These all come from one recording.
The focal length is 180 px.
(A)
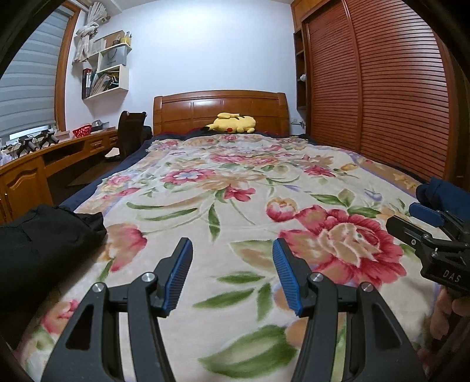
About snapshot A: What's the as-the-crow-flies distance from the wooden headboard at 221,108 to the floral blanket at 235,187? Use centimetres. roughly 145 cm
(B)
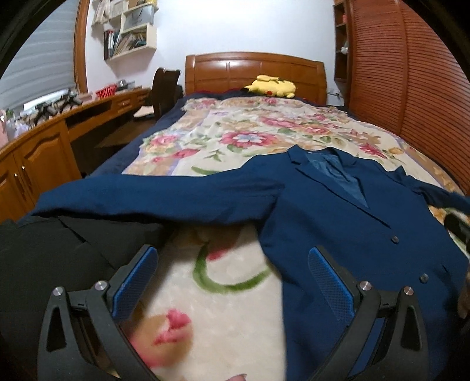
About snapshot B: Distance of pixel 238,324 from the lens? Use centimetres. roughly 15 cm
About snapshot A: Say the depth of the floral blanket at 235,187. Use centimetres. roughly 54 cm
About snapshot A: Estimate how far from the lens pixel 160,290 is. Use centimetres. roughly 7 cm
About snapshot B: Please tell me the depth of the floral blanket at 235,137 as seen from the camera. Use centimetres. roughly 62 cm
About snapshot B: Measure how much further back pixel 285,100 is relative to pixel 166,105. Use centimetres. roughly 22 cm
